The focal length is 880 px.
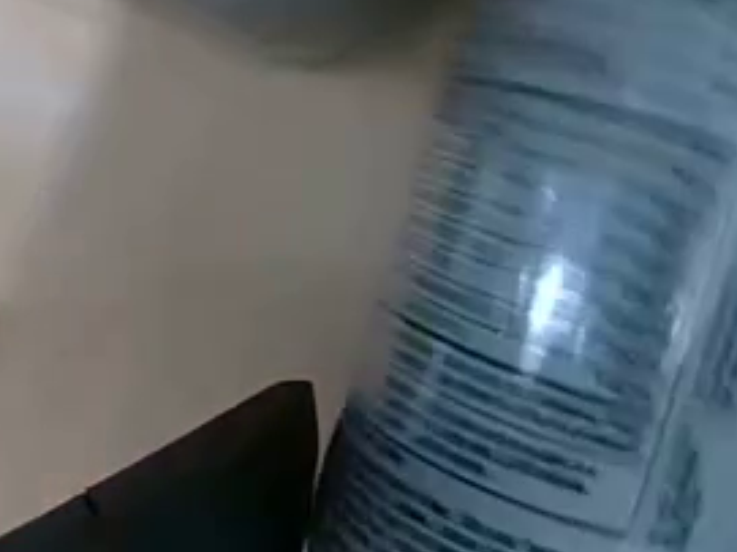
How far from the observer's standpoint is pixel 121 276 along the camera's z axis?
0.16m

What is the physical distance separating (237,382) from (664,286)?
92 millimetres

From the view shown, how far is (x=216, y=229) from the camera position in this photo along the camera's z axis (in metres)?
0.15

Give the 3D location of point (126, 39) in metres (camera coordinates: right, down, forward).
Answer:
(-0.051, -0.051, 0.203)

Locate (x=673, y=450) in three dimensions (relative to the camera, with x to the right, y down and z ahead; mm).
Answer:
(28, 16, 78)

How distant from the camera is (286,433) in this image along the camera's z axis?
0.315 feet

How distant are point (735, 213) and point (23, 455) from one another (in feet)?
0.60

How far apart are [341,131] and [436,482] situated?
0.252ft

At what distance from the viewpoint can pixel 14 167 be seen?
211 mm

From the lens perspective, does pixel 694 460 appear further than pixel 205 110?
No

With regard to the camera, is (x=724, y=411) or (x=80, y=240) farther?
(x=80, y=240)

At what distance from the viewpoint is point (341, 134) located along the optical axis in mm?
147

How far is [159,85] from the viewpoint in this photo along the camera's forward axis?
0.20 m

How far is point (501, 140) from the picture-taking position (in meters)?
0.08

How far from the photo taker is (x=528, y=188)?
0.08m

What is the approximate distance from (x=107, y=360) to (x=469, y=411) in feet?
0.30

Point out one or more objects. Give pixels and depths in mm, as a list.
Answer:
- can (643, 295): 77 mm

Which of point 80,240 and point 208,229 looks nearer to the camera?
point 208,229
